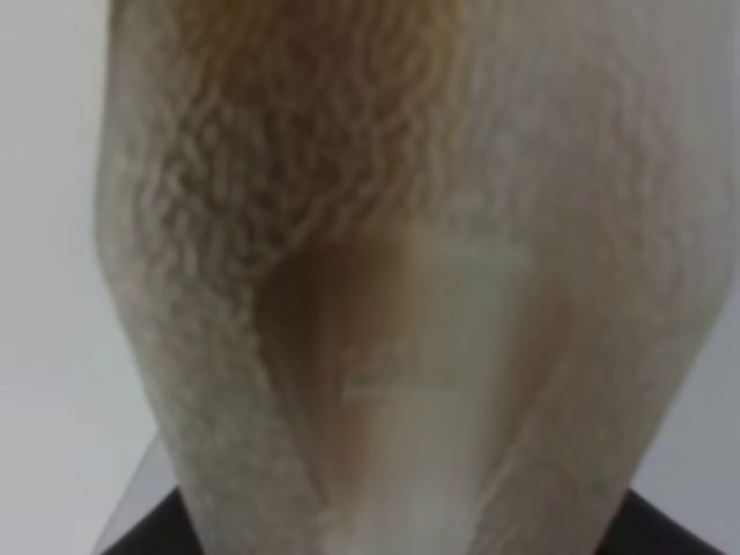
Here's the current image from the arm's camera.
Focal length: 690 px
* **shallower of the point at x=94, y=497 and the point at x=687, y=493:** point at x=687, y=493
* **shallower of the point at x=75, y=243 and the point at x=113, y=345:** point at x=75, y=243
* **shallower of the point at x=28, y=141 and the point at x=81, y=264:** point at x=28, y=141
